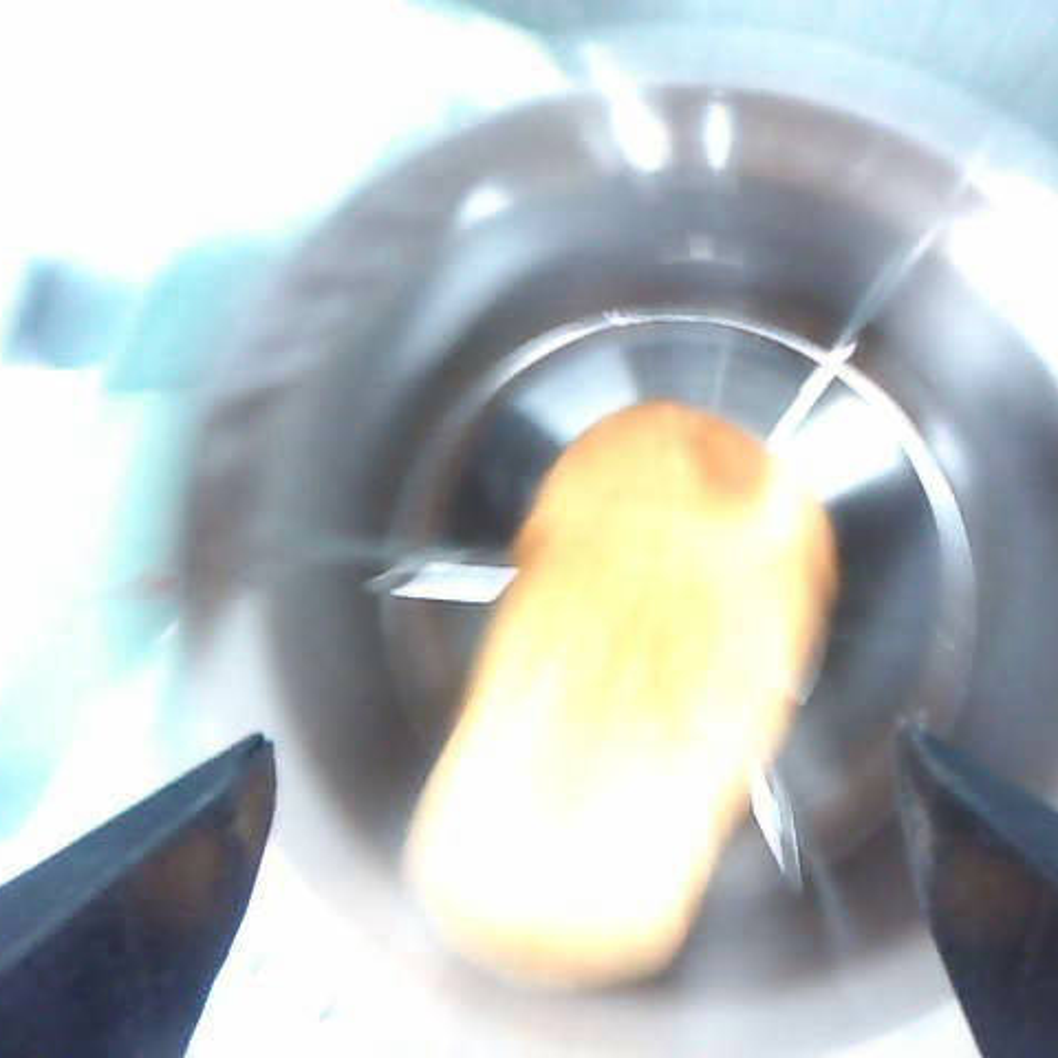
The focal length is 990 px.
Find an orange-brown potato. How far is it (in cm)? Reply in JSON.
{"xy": [657, 627], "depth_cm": 16.5}
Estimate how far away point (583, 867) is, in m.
0.169
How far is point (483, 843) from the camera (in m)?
0.170
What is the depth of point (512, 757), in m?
0.170
